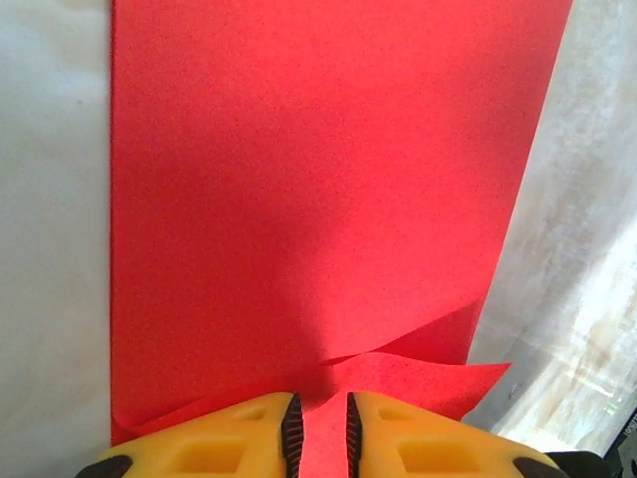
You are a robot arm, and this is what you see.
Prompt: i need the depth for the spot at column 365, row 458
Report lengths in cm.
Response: 7 cm from the camera.

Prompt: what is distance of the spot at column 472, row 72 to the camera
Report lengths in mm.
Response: About 93 mm from the camera.

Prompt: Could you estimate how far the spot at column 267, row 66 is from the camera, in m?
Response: Roughly 0.06 m.

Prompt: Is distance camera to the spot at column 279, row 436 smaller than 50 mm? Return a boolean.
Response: false

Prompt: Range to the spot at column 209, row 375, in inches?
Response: Roughly 3 in from the viewpoint.

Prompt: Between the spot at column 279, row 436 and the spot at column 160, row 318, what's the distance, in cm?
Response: I'd say 3 cm.

